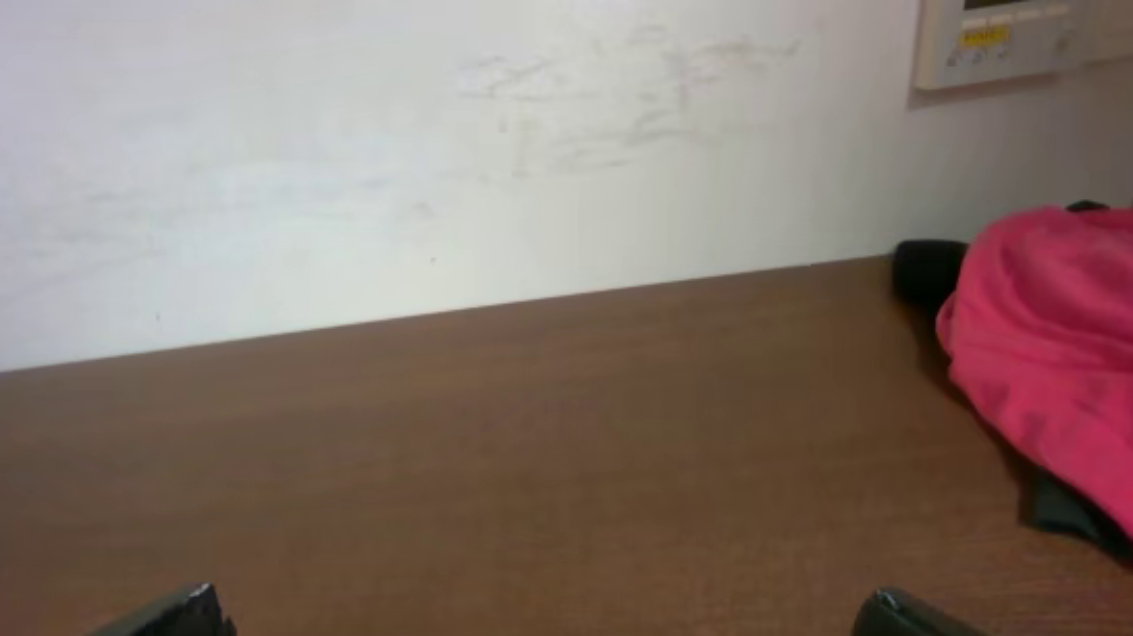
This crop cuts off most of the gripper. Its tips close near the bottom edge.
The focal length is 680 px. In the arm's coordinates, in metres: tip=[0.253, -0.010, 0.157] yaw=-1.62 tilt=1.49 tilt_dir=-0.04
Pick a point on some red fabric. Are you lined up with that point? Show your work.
Red fabric: pixel (1073, 321)
Going straight down, the gripper lands: below the image
Gap right in the image ≈ 0.295 m
Gap up in the image ≈ 0.289 m
Image right, in the arm's axes = (cos(yaw), sin(yaw)) = (cos(-1.62), sin(-1.62)) = (-0.049, -0.999)
Image up, in the arm's axes = (-sin(yaw), cos(yaw)) = (0.999, -0.049)
Move = gap right * image right + gap up * image up = 0.295 * (-0.049, -0.999) + 0.289 * (0.999, -0.049) = (0.274, -0.309) m
Goal = tip + move = (0.253, -0.010) + (0.274, -0.309) = (0.527, -0.319) m
Distance to move = sqrt(0.274^2 + (-0.309)^2) = 0.413 m
Lined up (within 0.02 m)? 0.413 >= 0.02, so no
